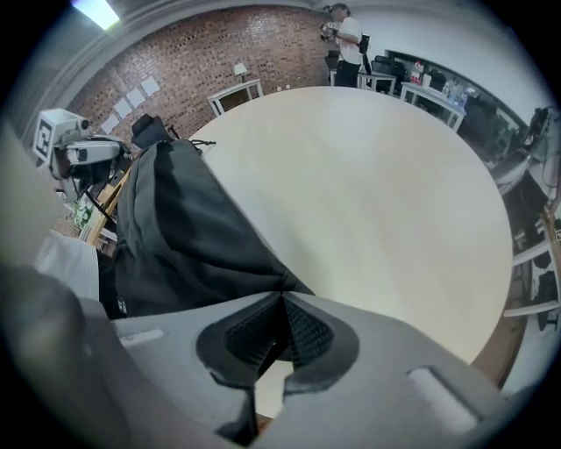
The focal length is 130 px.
The camera depth at the spot at pixel column 400, row 165 is 6.6 in.
Of the spot at pixel column 394, row 159 and the spot at pixel column 179, row 131, the more remote from the camera is the spot at pixel column 179, row 131.
The camera depth at the spot at pixel column 329, row 173 is 7.3 in.
The spot at pixel column 245, row 119 appears at a camera distance of 13.9 in.
A string stretched from the spot at pixel column 329, row 173 to the spot at pixel column 394, row 159 would measure 5.1 in.
The distance between the lens and the spot at pixel column 368, row 173 is 6.7 in.
Measured from the camera, the spot at pixel column 232, row 105 is 76.6 in away.
